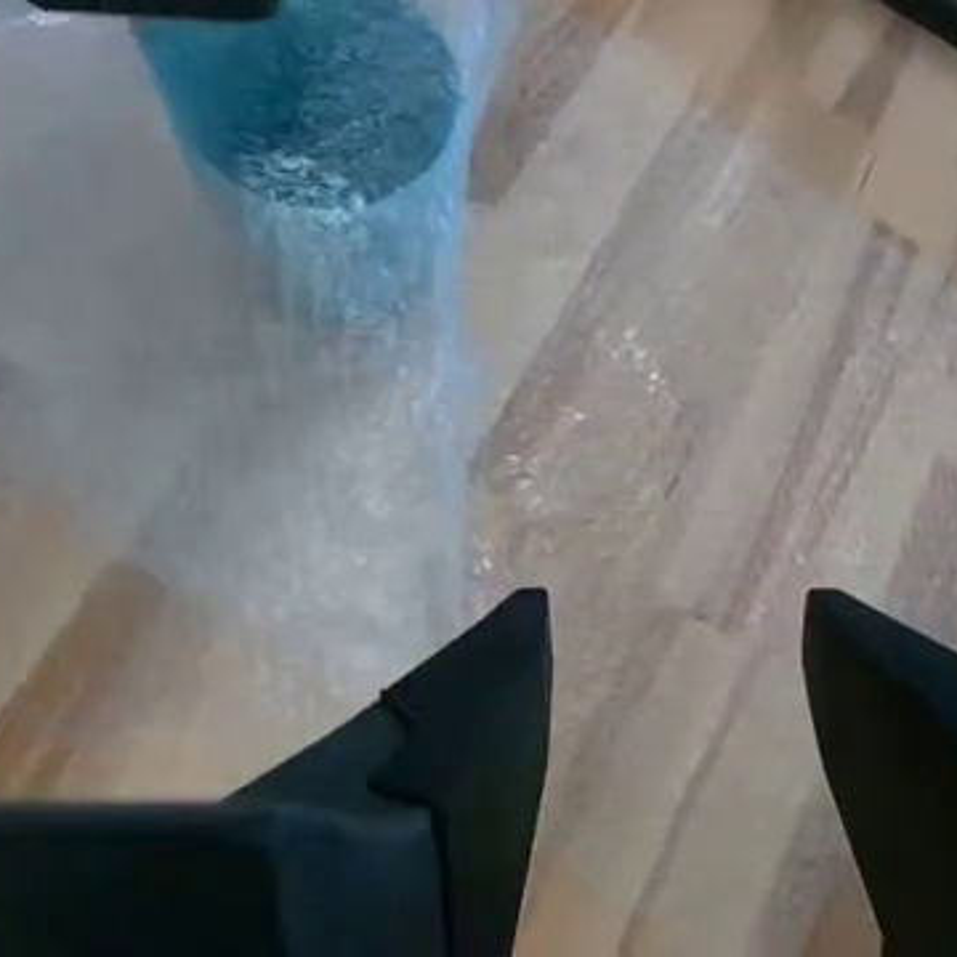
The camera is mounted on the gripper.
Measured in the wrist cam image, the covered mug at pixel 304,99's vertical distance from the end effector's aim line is 7 cm up.
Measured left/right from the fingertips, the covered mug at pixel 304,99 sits 9 cm to the left.
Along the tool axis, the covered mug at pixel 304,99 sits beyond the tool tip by 16 cm.
